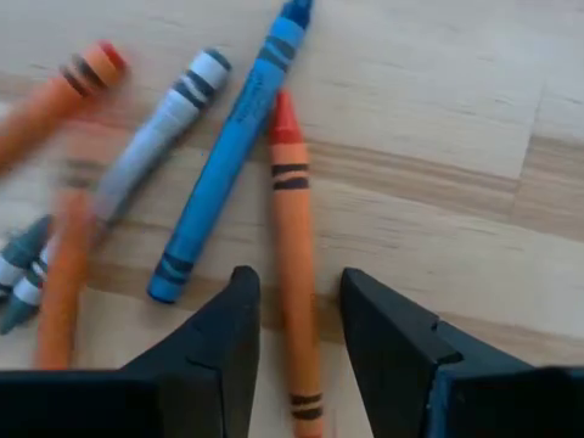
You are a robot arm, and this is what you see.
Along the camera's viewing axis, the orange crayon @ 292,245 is 9.8 cm out.
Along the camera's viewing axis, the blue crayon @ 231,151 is 9.4 cm out.
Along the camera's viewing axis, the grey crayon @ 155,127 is 9.5 cm out.
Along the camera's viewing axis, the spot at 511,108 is 10.7 cm out.
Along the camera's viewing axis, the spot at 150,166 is 9.7 cm out.
